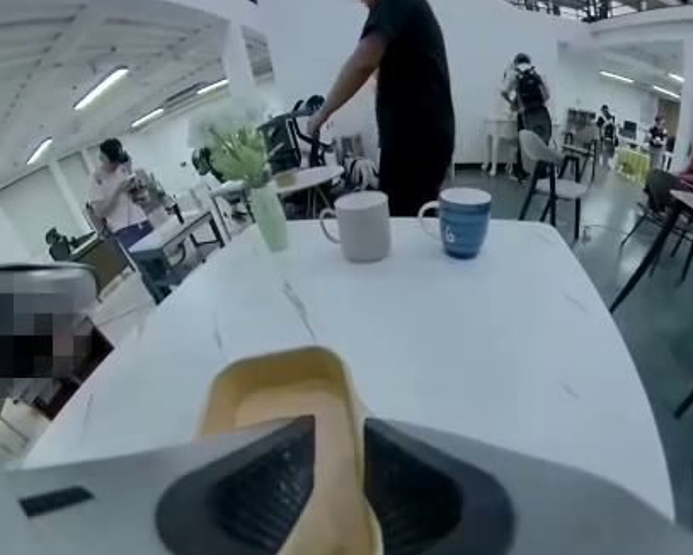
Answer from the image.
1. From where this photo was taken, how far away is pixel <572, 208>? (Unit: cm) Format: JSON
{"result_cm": 211}
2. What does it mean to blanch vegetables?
Boil briefly, then chill in ice water
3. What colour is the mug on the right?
Blue
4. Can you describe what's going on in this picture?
A gripper is held over a white marble-look table with a yellow tray, two mugs and a vase of flowers on it. Behind the table, a person in dark clothes stands reaching to one side. Several other people, chairs and tables are spread around a large, bright indoor space.
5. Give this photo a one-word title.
Tabletop
